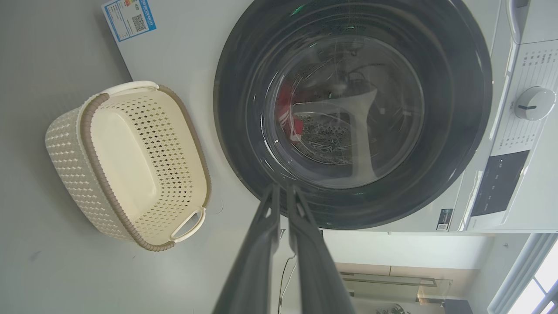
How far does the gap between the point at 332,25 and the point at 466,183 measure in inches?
15.26

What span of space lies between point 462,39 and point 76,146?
0.59 m

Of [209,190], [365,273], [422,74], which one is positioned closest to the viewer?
[422,74]

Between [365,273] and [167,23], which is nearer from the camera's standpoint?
[167,23]

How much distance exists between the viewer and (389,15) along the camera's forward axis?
1.080 ft

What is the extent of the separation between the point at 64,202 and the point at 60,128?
0.13m

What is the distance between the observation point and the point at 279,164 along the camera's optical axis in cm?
49.7

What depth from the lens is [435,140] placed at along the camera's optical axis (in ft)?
1.30

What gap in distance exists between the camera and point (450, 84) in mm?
351

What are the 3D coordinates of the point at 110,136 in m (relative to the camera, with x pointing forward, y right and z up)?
(0.398, -0.325, 0.059)

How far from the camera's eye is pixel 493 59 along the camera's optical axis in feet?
1.00

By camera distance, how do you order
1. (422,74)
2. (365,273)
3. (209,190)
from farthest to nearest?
(365,273)
(209,190)
(422,74)

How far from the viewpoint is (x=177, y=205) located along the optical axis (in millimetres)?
501

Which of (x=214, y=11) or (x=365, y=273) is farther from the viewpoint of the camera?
(x=365, y=273)

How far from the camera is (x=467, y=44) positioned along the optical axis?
31.6 cm

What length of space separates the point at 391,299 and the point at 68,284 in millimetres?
4333

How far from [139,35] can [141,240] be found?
0.39 meters

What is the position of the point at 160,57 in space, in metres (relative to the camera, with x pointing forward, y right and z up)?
(0.417, -0.240, 0.219)

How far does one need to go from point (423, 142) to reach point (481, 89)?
0.12 meters

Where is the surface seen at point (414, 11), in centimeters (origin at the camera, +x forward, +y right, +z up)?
(32.2, 21.2, 24.5)

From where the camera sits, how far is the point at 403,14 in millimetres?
325

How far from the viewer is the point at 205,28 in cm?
38.2

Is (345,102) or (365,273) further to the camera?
(365,273)
